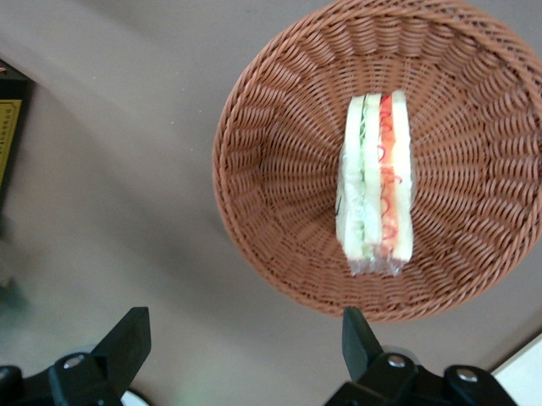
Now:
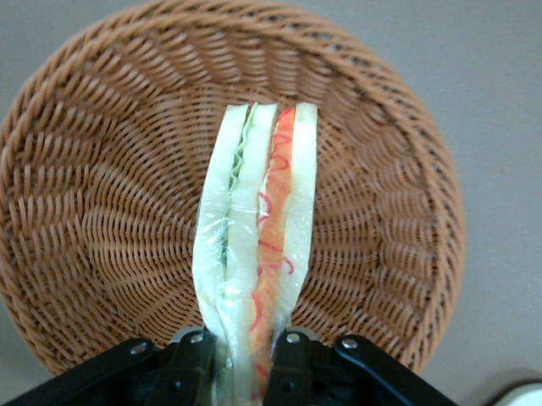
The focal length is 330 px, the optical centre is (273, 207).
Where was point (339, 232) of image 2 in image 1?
[455, 156]
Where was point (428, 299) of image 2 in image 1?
[535, 195]
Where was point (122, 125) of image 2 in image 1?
[289, 95]
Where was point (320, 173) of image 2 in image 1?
[440, 113]
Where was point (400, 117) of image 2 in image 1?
[512, 60]
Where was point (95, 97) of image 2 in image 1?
[278, 78]
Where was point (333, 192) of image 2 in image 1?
[451, 125]
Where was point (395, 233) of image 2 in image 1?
[503, 151]
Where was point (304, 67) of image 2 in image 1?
[431, 34]
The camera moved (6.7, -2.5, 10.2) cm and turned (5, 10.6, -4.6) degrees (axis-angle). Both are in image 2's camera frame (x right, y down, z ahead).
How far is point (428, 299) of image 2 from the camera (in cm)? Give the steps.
Same point in image 1: (535, 195)
Lens distortion: small
Corrected for the turn = (535, 195) rotated by (-5, -10.6, 4.6) degrees = (447, 240)
Disparity in y = 240 - 299 = -59 px
Pixels from centre = 240 - 207 = 33 px
Depth = (focal length * move down - pixels from centre * move ahead) / disparity = (330 * (-2.5) - 33 * 10.2) / (-59) = (-825 - 336.6) / (-59) = -1161.6 / (-59) = 19.7 cm
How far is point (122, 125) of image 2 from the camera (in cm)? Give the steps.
Same point in image 1: (289, 95)
Lens distortion: small
Corrected for the turn = (289, 95) rotated by (-5, -10.6, 4.6) degrees = (236, 125)
Disparity in x = 236 - 122 = 114 px
Pixels from centre = 236 - 273 = -37 px
Depth = (focal length * move right - pixels from centre * move ahead) / disparity = (330 * 6.7 - (-37) * 10.2) / 114 = (2211 - (-377.4)) / 114 = 2588.4 / 114 = 22.7 cm
